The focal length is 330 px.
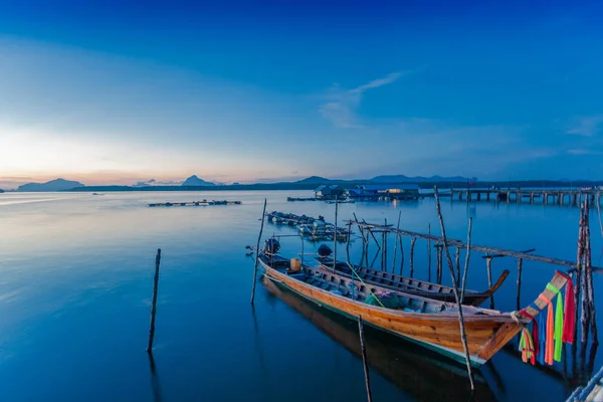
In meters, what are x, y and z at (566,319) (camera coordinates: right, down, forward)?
(6.65, 2.97, 8.34)

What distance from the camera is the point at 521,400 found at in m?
8.42

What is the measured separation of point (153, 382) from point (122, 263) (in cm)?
1699

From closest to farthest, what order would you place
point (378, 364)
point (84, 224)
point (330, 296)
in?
point (378, 364) < point (330, 296) < point (84, 224)

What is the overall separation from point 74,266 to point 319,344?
67.3ft

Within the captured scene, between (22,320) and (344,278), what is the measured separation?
14246 mm

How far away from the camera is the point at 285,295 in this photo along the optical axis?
654 inches

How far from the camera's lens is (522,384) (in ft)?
29.5

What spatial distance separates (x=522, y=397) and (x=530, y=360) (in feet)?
4.38

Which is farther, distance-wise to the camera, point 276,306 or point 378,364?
point 276,306

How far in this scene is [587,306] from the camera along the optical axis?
9578 mm

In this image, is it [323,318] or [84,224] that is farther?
[84,224]

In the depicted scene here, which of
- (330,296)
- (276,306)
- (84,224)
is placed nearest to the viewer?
(330,296)

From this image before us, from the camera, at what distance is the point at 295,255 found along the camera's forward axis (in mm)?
26734

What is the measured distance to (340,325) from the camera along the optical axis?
13.0 meters

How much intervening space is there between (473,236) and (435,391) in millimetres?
28188

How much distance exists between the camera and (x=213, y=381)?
977 cm

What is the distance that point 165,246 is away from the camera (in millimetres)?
30875

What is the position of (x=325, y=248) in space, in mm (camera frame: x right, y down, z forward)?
(1634, 3302, 22953)

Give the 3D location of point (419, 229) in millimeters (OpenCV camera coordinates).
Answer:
(13589, 3296, 38188)

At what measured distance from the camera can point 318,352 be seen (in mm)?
11281

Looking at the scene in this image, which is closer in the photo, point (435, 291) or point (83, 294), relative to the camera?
point (435, 291)

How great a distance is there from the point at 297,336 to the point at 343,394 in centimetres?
368
